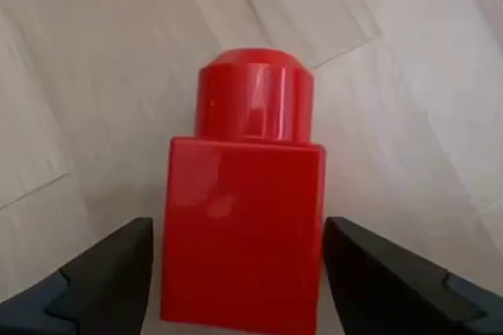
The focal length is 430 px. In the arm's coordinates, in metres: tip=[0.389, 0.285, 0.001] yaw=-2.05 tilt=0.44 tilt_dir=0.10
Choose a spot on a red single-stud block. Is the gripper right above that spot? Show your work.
Red single-stud block: at (244, 217)
Spot straight below the gripper: (240, 231)
Offset right in the image ≈ 0.005 m
Offset up in the image ≈ 0.007 m
Image right, in the arm's axes = (cos(yaw), sin(yaw)) = (cos(-2.05), sin(-2.05)) = (-0.461, -0.887)
Image up, in the arm's axes = (-sin(yaw), cos(yaw)) = (0.887, -0.461)
Move = offset right × image right + offset up × image up = 0.005 × (-0.461, -0.887) + 0.007 × (0.887, -0.461) = (0.004, -0.008) m
Goal = tip + move = (0.389, 0.285) + (0.004, -0.008) = (0.393, 0.277) m
Length of the move = √(0.004² + (-0.008)²) = 0.009 m
Lined up (within 0.02 m)? 0.009 < 0.02, so yes
